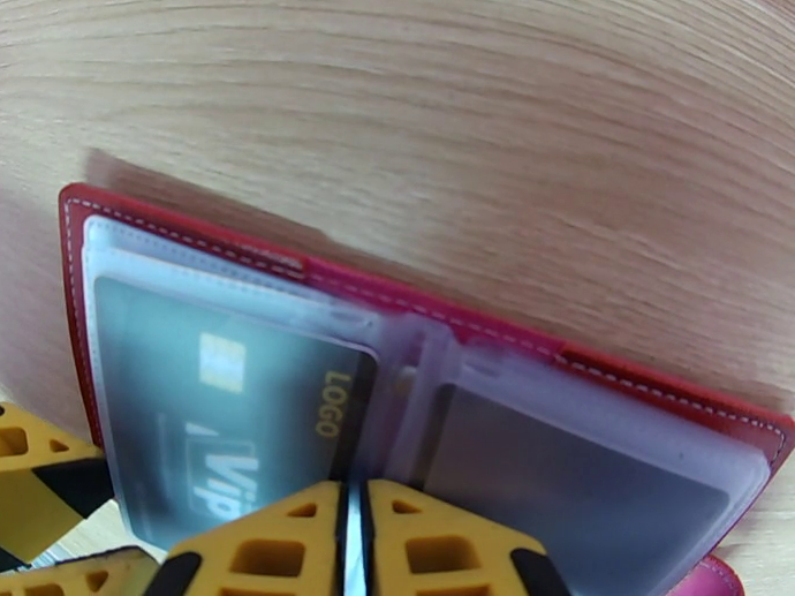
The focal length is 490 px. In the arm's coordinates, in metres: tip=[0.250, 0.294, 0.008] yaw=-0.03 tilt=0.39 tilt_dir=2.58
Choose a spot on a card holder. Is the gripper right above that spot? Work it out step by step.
Card holder: pixel (451, 366)
Where the gripper would land: (370, 484)
Error right in the picture ≈ 0.015 m
Error up in the picture ≈ 0.035 m
Picture right, in the arm's axes = (cos(yaw), sin(yaw)) = (cos(-0.03), sin(-0.03)) = (1.000, -0.030)
Picture up, in the arm's axes = (-sin(yaw), cos(yaw)) = (0.030, 1.000)
Move = error right * picture right + error up * picture up = 0.015 * (1.000, -0.030) + 0.035 * (0.030, 1.000) = (0.016, 0.035) m
Goal = tip + move = (0.250, 0.294) + (0.016, 0.035) = (0.266, 0.329) m
Distance to move = sqrt(0.016^2 + 0.035^2) = 0.038 m
Lined up (within 0.02 m)? 0.038 >= 0.02, so no
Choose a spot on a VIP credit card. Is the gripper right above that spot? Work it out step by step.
VIP credit card: pixel (233, 409)
Where the gripper would land: (370, 484)
Error right in the picture ≈ -0.026 m
Error up in the picture ≈ 0.020 m
Picture right, in the arm's axes = (cos(yaw), sin(yaw)) = (cos(-0.03), sin(-0.03)) = (1.000, -0.030)
Picture up, in the arm's axes = (-sin(yaw), cos(yaw)) = (0.030, 1.000)
Move = error right * picture right + error up * picture up = -0.026 * (1.000, -0.030) + 0.020 * (0.030, 1.000) = (-0.025, 0.021) m
Goal = tip + move = (0.250, 0.294) + (-0.025, 0.021) = (0.225, 0.315) m
Distance to move = sqrt((-0.025)^2 + 0.021^2) = 0.033 m
Lined up (within 0.02 m)? 0.033 >= 0.02, so no
